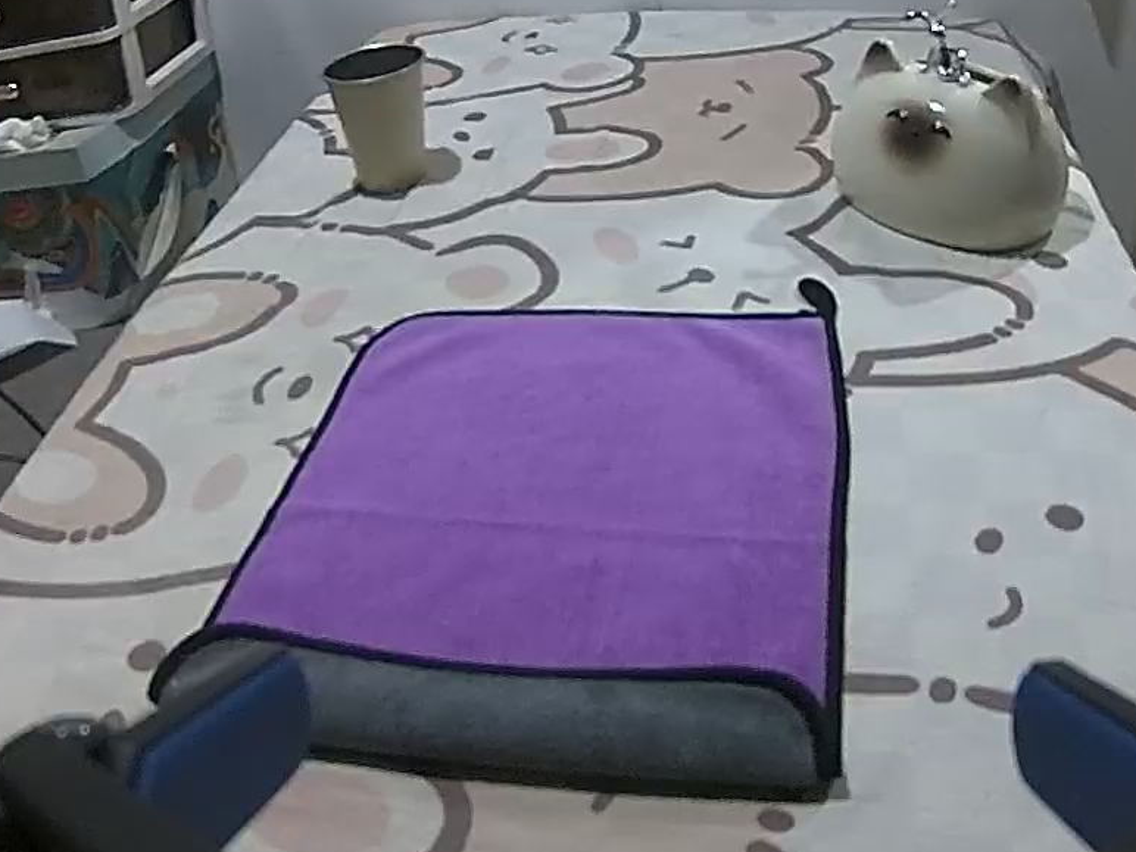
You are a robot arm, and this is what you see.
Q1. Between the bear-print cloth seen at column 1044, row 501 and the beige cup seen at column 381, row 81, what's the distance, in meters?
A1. about 0.569 m

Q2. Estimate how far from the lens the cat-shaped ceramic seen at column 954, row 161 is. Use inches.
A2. about 27.9 in

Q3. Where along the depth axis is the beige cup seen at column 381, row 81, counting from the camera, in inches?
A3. about 31.2 in

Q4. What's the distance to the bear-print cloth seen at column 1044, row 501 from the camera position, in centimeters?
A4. about 54.3 cm

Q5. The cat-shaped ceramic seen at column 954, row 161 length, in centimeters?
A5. about 17.2 cm

